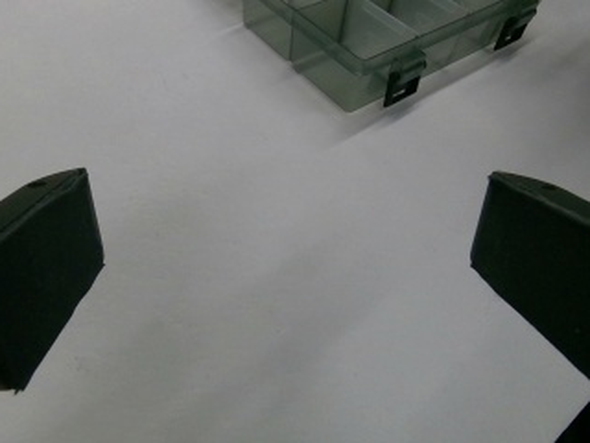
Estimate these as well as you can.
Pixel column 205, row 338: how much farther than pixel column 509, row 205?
Just about 87mm.
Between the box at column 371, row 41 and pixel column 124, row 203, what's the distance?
About 196mm.
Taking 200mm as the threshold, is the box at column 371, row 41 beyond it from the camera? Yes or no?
Yes
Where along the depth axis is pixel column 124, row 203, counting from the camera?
I'd say 209mm.
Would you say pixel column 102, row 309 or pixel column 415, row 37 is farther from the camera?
Pixel column 415, row 37, I'd say.
